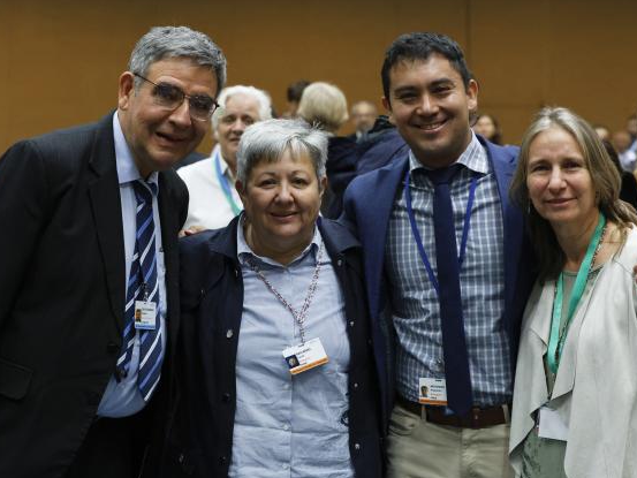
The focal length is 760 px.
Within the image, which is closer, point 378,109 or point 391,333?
point 391,333

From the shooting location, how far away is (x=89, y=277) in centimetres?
199

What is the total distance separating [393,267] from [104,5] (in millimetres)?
7377

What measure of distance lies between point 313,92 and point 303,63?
15.7ft

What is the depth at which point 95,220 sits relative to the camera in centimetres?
202

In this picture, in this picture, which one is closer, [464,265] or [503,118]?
[464,265]

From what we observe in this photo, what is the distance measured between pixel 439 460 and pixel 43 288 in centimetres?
125

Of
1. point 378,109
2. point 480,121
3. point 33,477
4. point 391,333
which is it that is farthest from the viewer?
point 378,109

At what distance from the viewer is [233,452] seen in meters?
2.15

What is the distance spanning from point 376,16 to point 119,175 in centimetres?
707

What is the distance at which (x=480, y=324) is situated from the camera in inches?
89.8

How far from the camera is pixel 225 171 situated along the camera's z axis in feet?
11.8

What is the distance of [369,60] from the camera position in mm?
8783

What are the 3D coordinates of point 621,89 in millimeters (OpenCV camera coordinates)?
(3523, -1741, 8799)

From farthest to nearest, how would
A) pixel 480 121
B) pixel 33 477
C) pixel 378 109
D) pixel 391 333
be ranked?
pixel 378 109 → pixel 480 121 → pixel 391 333 → pixel 33 477

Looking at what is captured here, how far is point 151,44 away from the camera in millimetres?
2113

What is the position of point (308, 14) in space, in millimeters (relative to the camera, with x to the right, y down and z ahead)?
(-120, -2605, 8802)

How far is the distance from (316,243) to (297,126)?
0.36 m

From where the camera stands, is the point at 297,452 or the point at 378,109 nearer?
the point at 297,452

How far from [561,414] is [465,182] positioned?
0.76m

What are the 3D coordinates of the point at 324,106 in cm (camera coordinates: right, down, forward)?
(3, -74, 422)

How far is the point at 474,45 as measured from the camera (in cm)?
874

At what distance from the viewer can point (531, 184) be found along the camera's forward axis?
2.15 meters
